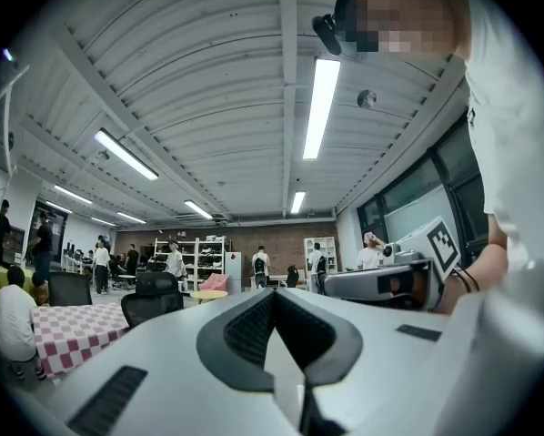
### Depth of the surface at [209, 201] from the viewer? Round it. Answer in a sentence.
Along the camera's viewing axis, the surface at [209, 201] is 339cm out.

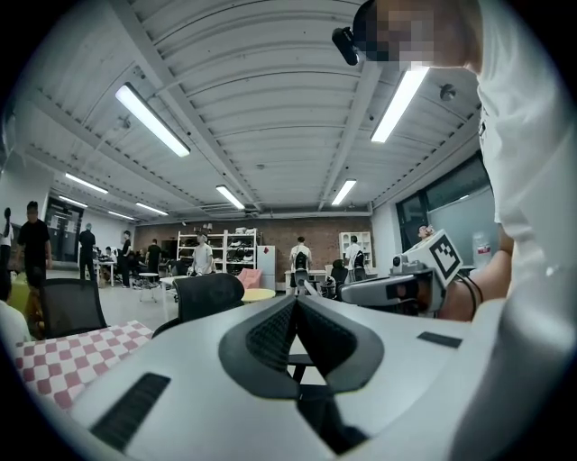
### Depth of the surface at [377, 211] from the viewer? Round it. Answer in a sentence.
Along the camera's viewing axis, the surface at [377, 211] is 402cm out.

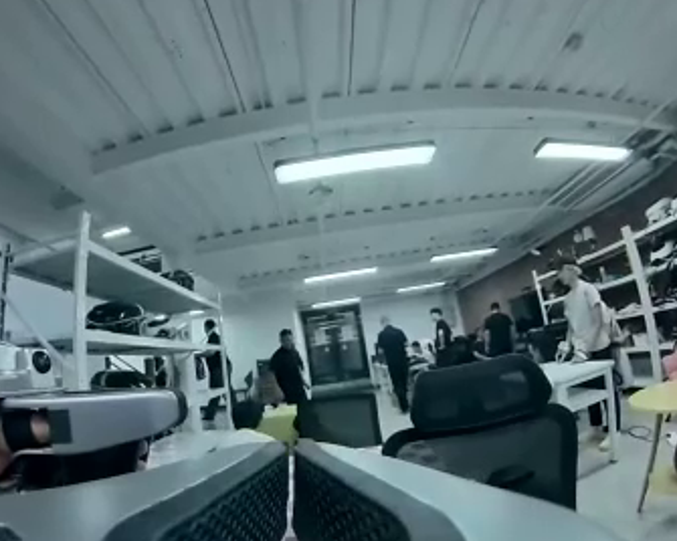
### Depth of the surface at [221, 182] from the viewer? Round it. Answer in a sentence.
Along the camera's viewing axis, the surface at [221, 182] is 272cm out.

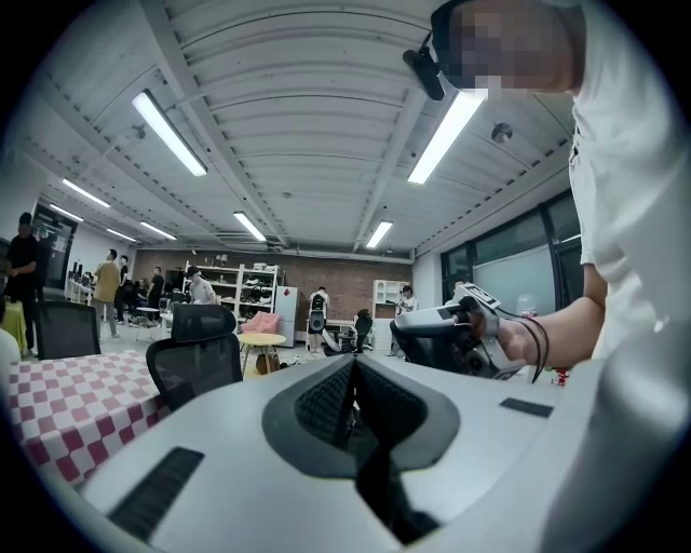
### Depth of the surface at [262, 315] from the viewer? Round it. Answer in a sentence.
Along the camera's viewing axis, the surface at [262, 315] is 359cm out.

